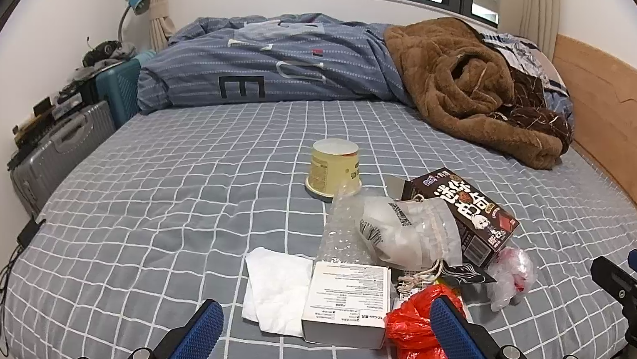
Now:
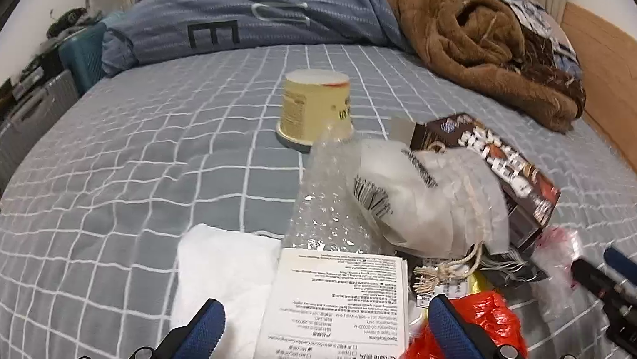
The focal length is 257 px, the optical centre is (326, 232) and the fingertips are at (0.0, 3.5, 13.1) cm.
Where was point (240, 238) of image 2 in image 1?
[286, 258]
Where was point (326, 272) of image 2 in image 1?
[343, 274]
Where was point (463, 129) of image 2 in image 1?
[440, 182]
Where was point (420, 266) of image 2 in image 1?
[402, 276]
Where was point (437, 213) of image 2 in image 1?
[409, 241]
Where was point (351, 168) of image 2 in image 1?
[358, 215]
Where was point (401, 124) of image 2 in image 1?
[395, 181]
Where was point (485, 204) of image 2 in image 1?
[444, 235]
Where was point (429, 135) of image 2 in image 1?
[414, 189]
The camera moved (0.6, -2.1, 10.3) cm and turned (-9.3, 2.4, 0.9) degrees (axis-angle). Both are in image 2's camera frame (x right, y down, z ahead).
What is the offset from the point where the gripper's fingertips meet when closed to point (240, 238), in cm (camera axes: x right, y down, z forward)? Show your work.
Same point in image 1: (286, 258)
Lens distortion: too large to triangulate
Depth ≈ 17.4 cm
Right of the camera ≈ -6.1 cm
Down from the camera ≈ 0.4 cm
From the fingertips = (right, down, depth) − fingertips = (-6.1, 0.4, 17.4) − (0.0, 3.5, 13.1) = (-6.1, -3.1, 4.3) cm
Between the fingers? no
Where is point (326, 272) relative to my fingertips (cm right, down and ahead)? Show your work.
Same point in image 1: (343, 274)
Lens distortion: small
Without the rotation = (343, 274) rotated by (9.3, -2.4, -0.9) degrees = (332, 232)
Disparity in y = 232 − 272 = -40 px
Pixels from centre = 232 − 232 = 0 px
Depth = (focal length × move down − pixels from centre × move ahead) / disparity = (257 × (-2.1) − 0 × 10.3) / (-40) = (-539.7 − 0) / (-40) = -539.7 / (-40) = 13.5 cm
Right of the camera = (x − centre x) × depth / focal length = (326 − 326) × 13.5 / 257 = 0.0 cm
Down from the camera = (y − centre y) × depth / focal length = (272 − 232) × 13.5 / 257 = 2.1 cm
From the fingertips = (right, down, depth) − fingertips = (0.0, 2.1, 13.5) − (0.0, 3.5, 13.1) = (0.0, -1.4, 0.4) cm
Between the fingers? maybe
